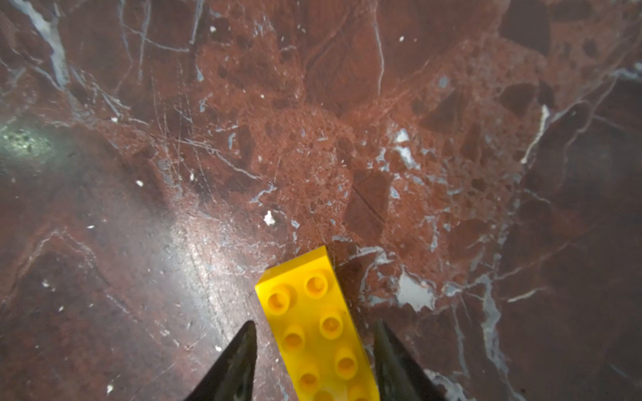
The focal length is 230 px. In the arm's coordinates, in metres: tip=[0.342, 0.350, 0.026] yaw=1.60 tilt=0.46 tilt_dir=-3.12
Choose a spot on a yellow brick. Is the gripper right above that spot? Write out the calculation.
Yellow brick: at (299, 294)
Where the gripper would land: (315, 330)
Gap right in the picture ≈ -0.007 m
Gap up in the picture ≈ 0.016 m
Picture right, in the arm's axes = (cos(yaw), sin(yaw)) = (cos(1.60), sin(1.60)) = (-0.029, 1.000)
Picture up, in the arm's axes = (-sin(yaw), cos(yaw)) = (-1.000, -0.029)
Move = gap right × picture right + gap up × picture up = -0.007 × (-0.029, 1.000) + 0.016 × (-1.000, -0.029) = (-0.016, -0.007) m
Target = tip + move = (0.342, 0.350) + (-0.016, -0.007) = (0.326, 0.343) m
Distance to move = √((-0.016)² + (-0.007)²) = 0.017 m
Lined up (within 0.02 m)? 0.017 < 0.02, so yes
